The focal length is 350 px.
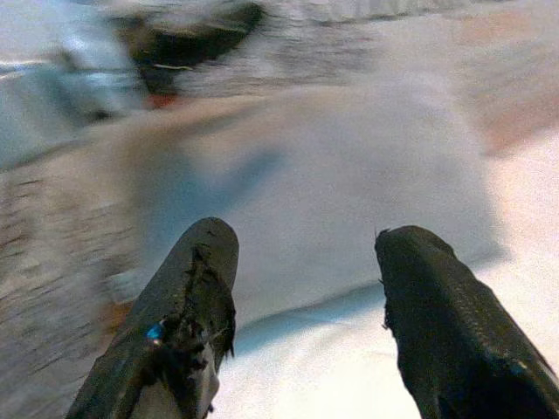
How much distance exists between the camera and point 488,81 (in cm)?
56.3

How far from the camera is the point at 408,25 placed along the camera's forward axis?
18.24 inches

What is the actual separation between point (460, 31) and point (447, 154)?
0.28 metres

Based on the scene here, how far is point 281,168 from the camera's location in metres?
0.32

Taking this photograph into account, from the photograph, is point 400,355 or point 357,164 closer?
point 400,355

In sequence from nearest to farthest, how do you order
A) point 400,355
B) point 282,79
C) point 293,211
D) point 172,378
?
point 172,378, point 400,355, point 293,211, point 282,79

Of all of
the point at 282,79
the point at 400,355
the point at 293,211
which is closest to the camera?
the point at 400,355

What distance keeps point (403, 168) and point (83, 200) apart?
0.30 m

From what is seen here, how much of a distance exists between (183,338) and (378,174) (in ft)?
0.97

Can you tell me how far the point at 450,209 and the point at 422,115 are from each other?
98mm

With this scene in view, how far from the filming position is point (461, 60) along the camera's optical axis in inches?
20.48

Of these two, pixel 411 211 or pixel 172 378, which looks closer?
pixel 172 378

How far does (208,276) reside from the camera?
7.5cm

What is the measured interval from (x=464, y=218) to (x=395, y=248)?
317 millimetres

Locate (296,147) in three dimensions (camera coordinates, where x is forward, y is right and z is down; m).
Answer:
(0.322, 0.014, -0.054)

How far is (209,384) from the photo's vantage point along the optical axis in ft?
0.24

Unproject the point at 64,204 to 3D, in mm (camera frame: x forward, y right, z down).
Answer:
(325, -198, -3)

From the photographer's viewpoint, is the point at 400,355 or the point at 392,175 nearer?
the point at 400,355

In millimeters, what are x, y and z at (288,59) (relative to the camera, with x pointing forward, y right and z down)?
(396, 9, -164)

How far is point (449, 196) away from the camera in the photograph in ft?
1.16

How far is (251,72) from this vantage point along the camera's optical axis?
1.242 ft

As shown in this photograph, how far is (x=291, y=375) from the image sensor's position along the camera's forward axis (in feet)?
1.05

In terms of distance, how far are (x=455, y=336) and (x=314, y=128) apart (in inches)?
11.16
